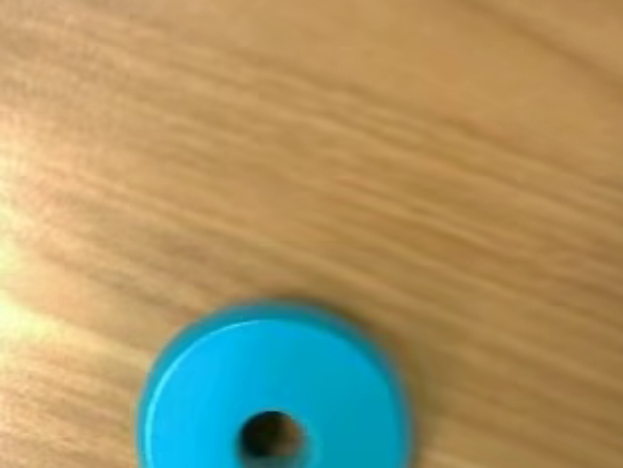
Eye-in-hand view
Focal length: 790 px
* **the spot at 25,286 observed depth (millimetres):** 189
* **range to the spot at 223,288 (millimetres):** 191
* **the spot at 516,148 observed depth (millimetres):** 193
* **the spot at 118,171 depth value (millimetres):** 190
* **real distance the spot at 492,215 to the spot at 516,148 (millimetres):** 17
